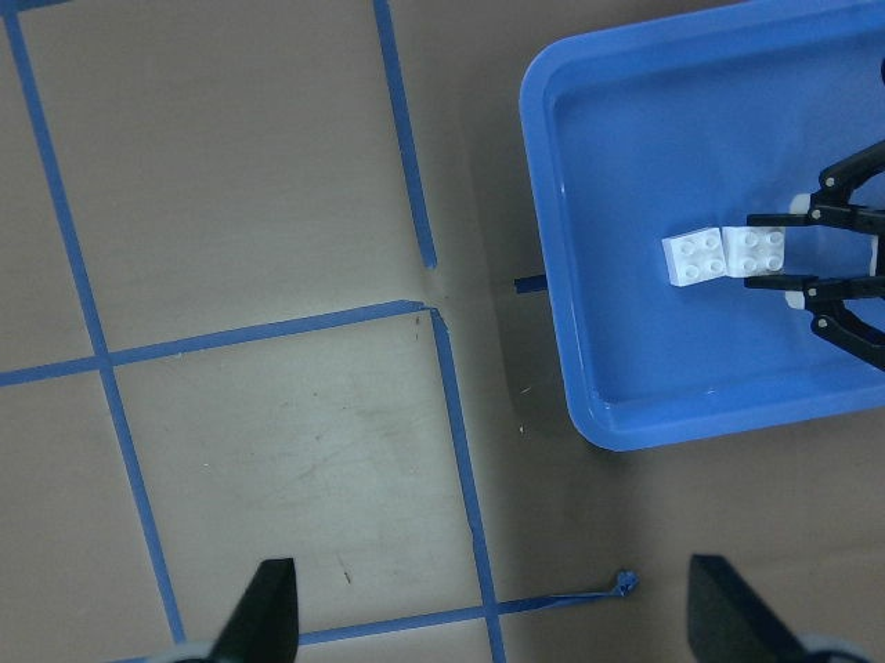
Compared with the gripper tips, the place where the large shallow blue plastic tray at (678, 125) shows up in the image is higher.
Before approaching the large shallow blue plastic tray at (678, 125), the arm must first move 14 centimeters right and 16 centimeters up.
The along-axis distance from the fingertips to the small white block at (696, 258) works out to 27 centimeters.
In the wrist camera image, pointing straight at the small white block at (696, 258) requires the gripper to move up.
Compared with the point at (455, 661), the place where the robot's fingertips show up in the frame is higher.
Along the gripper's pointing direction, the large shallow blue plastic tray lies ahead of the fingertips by 28 centimeters.
